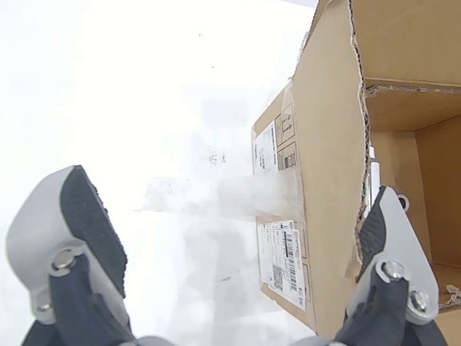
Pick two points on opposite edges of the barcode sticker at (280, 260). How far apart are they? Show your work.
Actual size ~ 7.9 cm
Edges: (276, 222), (284, 297)
Size in pixels = sqrt((284 - 276)**2 + (297 - 222)**2) = 75 px
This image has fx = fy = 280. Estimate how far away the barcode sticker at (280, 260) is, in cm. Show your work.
Distance from the camera = focal length * actual size / size in pixels = 280 * 7.9 / 75 = 29.5 cm
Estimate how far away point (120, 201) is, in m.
0.37
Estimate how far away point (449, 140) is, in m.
0.43
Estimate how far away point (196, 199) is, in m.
0.39
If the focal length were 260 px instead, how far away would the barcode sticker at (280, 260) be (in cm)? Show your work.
Distance from the camera = focal length * actual size / size in pixels = 260 * 7.9 / 75 = 27.4 cm
